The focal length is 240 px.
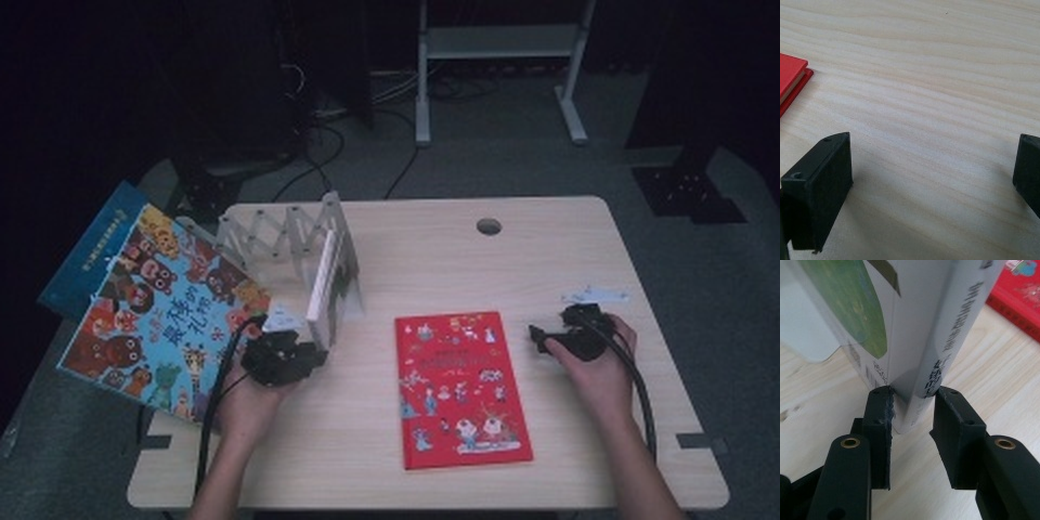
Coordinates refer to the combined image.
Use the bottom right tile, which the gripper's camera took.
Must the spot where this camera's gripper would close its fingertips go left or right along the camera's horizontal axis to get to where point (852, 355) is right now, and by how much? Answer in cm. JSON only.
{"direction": "left", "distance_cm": 3.7}

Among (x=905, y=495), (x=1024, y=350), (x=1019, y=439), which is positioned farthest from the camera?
(x=1024, y=350)

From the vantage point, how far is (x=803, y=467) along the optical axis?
4.71 inches

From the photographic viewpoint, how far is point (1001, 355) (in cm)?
17.0

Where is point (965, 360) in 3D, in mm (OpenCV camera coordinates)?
(38, -20, 164)

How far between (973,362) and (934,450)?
6.8cm

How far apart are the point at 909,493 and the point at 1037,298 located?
0.170m

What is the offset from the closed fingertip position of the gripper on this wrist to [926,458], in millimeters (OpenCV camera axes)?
(8, 30, 17)

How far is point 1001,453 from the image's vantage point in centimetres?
6.7

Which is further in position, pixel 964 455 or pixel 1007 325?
pixel 1007 325

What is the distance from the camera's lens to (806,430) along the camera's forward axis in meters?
0.128

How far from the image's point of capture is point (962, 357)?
0.165 m

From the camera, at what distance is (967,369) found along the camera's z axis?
6.32 inches

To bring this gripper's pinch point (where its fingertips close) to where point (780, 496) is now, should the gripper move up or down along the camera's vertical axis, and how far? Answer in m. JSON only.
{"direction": "down", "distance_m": 0.017}

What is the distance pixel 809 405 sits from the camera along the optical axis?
0.135 m

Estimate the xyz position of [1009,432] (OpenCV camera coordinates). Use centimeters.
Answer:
(5.9, 2.6, 14.4)

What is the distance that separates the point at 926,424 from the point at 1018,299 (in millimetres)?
123

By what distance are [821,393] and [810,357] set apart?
0.028 metres

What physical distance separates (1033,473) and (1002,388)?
0.343 feet

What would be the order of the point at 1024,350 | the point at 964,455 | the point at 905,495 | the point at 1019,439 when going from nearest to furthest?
the point at 964,455, the point at 905,495, the point at 1019,439, the point at 1024,350

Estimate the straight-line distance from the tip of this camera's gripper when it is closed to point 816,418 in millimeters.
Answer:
59

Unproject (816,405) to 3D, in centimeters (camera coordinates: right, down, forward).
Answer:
(-5.5, 0.9, 13.5)

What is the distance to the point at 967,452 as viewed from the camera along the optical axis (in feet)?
0.249

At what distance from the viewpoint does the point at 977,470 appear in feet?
0.256

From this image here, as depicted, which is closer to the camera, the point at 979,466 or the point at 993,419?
the point at 979,466

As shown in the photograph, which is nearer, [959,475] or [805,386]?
[959,475]

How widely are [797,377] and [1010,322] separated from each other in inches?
6.26
